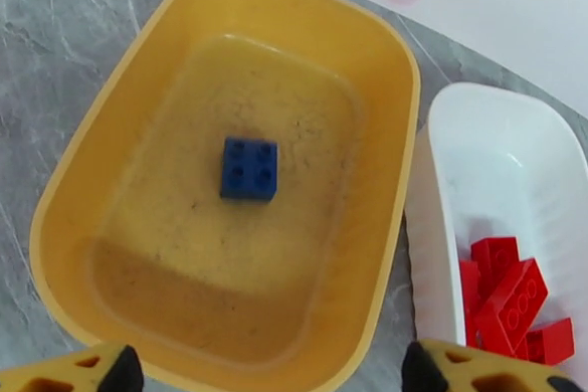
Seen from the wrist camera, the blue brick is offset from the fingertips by 0.7 inches to the left.
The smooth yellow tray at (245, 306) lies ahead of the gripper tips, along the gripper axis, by 4.2 inches.
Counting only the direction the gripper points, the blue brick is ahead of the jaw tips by 6.5 inches.
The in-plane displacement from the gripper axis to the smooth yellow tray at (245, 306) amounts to 0.7 inches to the left and 3.8 inches down.
